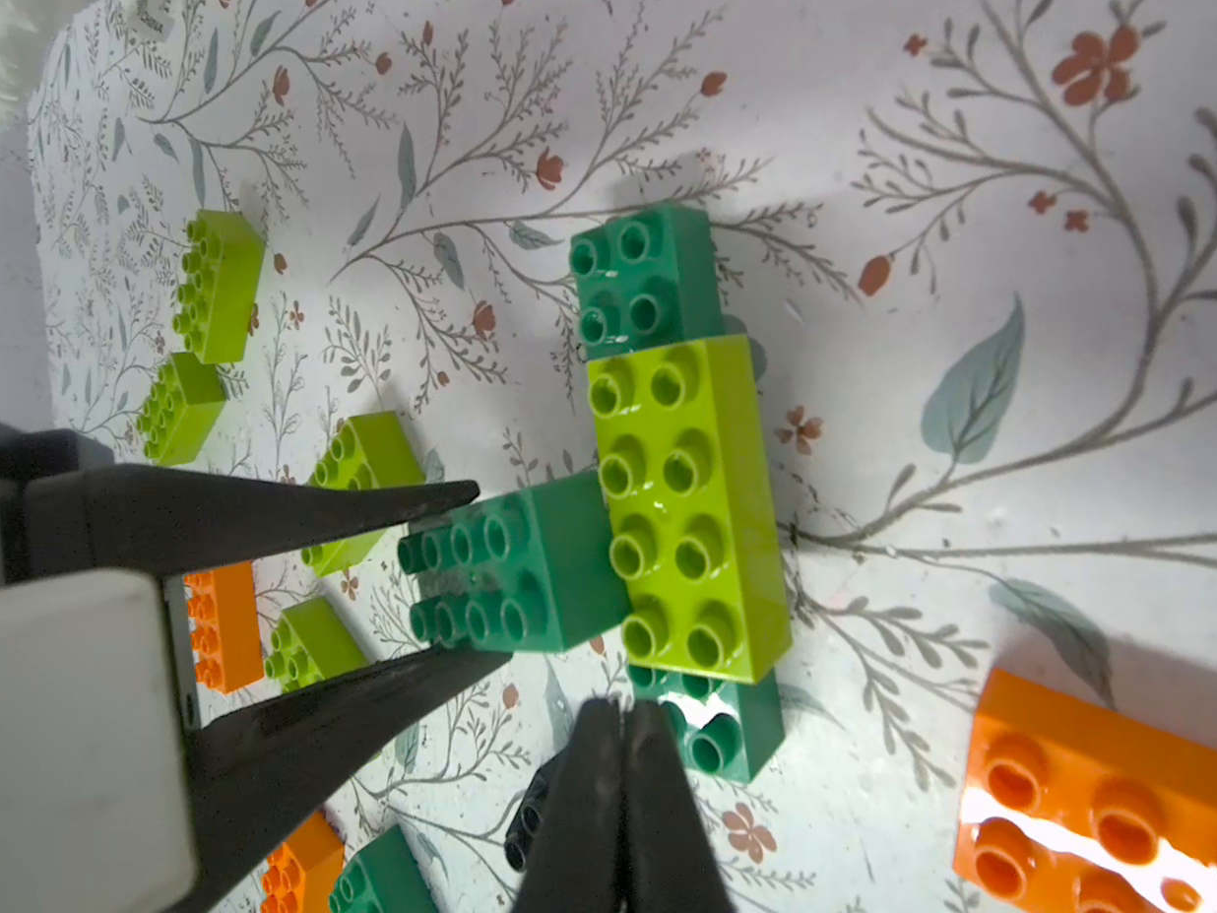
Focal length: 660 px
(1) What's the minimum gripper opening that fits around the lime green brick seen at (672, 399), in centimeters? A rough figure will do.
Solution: 4 centimeters.
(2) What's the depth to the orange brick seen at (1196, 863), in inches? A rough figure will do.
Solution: 4 inches.
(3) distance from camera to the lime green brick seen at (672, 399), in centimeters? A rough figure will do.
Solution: 14 centimeters.
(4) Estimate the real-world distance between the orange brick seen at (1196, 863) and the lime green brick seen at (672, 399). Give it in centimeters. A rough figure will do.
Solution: 11 centimeters.
